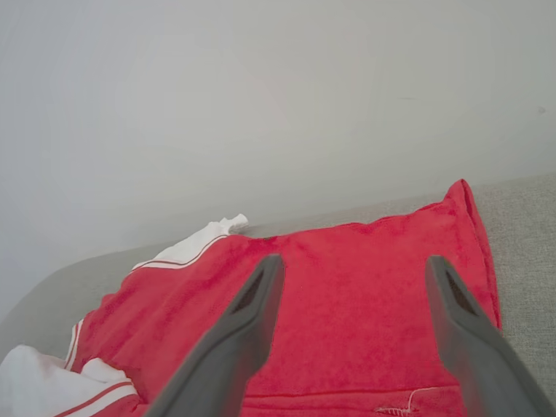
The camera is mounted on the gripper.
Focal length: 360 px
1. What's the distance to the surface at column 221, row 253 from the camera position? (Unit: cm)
39.6cm
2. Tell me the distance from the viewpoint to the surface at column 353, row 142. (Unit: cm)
52.1cm
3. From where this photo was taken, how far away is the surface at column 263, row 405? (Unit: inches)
9.9in
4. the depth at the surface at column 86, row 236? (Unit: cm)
89.1cm
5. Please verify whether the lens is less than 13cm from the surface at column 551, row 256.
no
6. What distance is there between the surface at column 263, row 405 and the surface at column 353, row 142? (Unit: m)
0.375m
